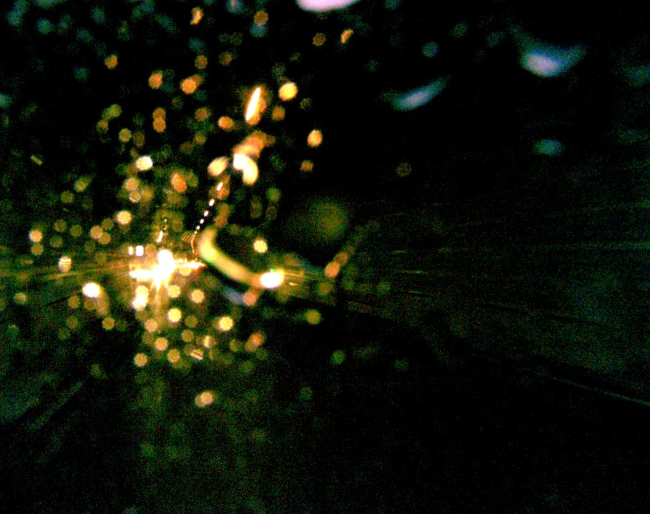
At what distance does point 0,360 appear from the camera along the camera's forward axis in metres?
7.21

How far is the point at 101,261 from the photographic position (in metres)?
17.4

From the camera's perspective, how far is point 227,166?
18.6 meters

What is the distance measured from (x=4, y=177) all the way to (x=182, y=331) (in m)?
7.67

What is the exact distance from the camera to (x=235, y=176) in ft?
64.9

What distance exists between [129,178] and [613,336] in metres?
15.7

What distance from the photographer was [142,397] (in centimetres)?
718

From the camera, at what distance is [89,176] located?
603 inches

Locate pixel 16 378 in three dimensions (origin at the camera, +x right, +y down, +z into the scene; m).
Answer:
(-4.78, 1.89, 7.89)

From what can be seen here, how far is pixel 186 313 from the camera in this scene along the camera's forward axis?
2031 cm

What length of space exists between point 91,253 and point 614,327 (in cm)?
1264

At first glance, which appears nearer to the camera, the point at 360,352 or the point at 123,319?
the point at 360,352

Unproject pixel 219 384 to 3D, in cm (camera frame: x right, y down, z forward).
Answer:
(-156, 186, 813)

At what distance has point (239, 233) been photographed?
56.9 m

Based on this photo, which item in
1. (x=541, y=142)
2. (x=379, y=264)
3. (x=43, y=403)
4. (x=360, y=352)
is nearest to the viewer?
(x=43, y=403)

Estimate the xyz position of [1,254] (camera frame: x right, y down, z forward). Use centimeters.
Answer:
(-467, -5, 738)

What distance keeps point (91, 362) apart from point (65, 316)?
283 centimetres

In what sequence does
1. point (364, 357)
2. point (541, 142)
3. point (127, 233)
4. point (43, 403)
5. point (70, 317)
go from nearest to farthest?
point (43, 403) < point (541, 142) < point (364, 357) < point (70, 317) < point (127, 233)

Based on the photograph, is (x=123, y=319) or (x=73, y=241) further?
(x=123, y=319)

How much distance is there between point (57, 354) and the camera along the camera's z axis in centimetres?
1031

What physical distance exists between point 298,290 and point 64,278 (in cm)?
1779

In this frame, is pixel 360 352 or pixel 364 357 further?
pixel 360 352

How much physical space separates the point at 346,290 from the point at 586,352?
12.7 metres
